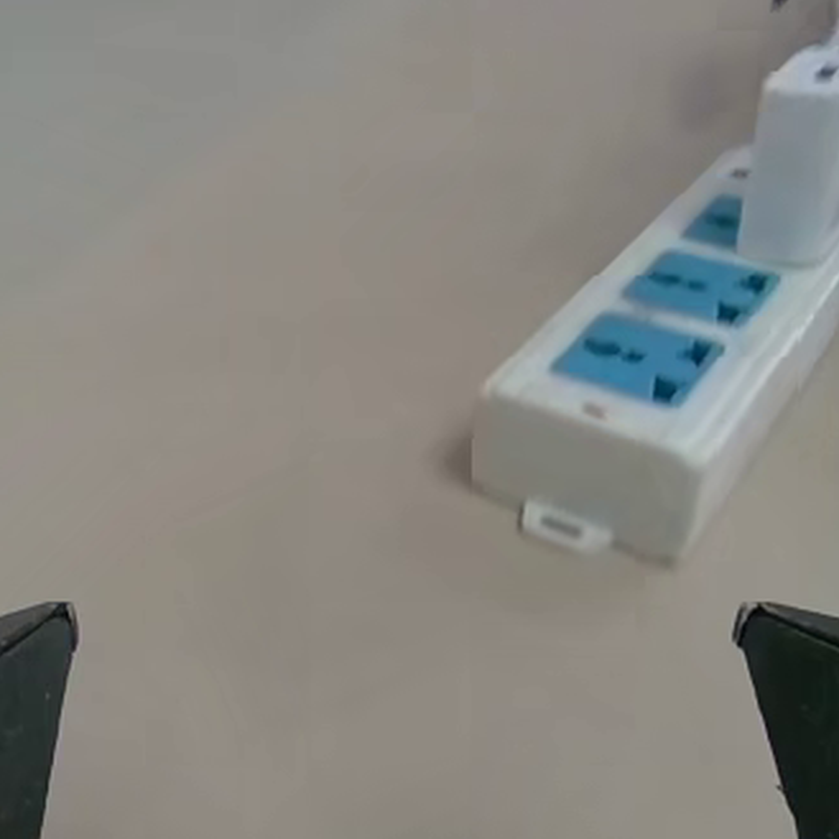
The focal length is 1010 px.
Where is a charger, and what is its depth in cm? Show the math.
Position in the image: (812, 154)
Edges: (787, 264), (831, 44)
Size in pixels = √((831 − 787)² + (264 − 44)²) = 224 px
True size ≈ 6.2 cm
Distance = focal length × true size / size in pixels = 1010 × 6.2 / 224 = 28.0 cm
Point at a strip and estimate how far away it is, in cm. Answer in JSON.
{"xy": [656, 373], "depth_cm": 25.0}
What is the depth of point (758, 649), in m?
0.100
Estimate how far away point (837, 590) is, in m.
0.243
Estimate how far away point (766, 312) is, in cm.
26.8
